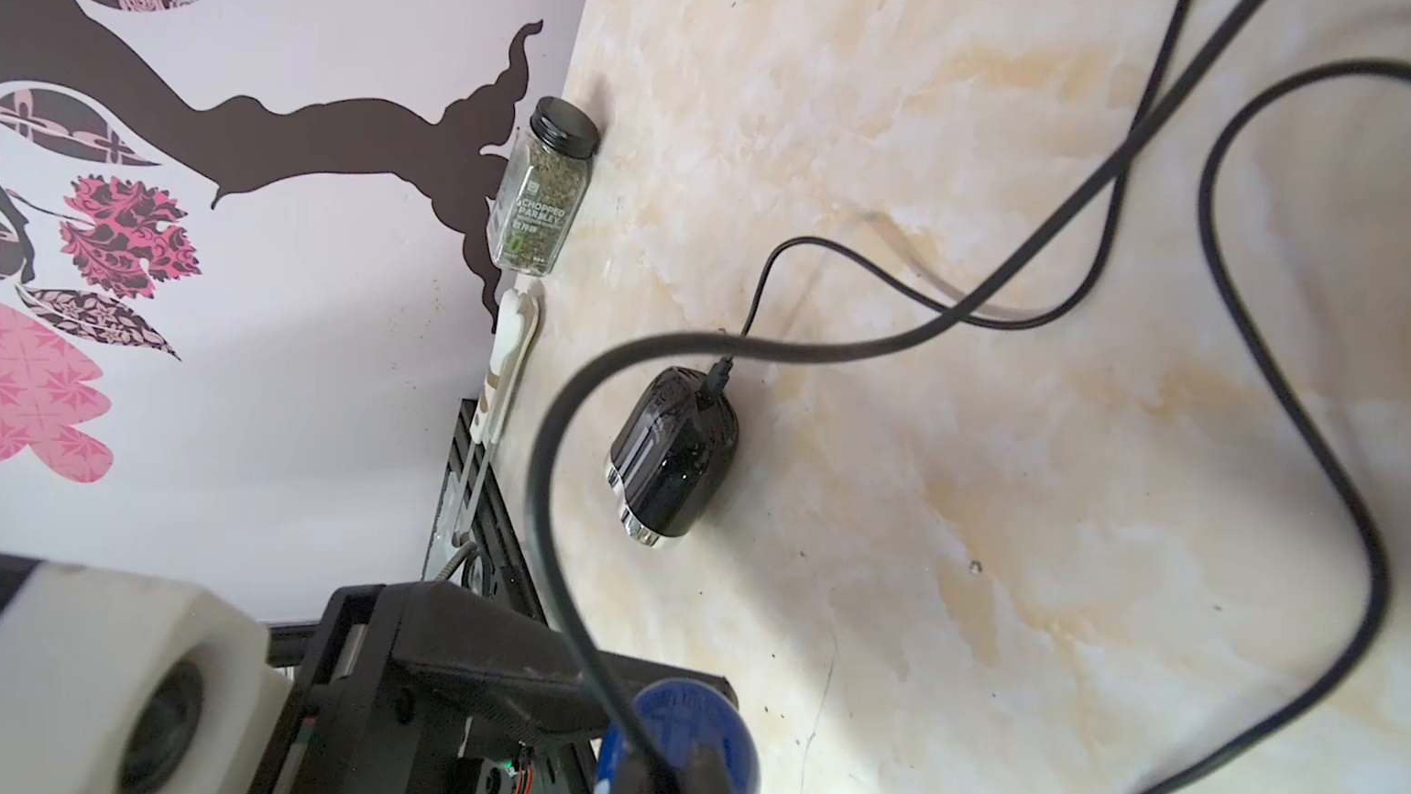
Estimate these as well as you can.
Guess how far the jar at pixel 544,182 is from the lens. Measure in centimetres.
Estimated at 40.1 centimetres.

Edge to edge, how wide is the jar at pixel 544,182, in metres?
Best guess: 0.052 metres.

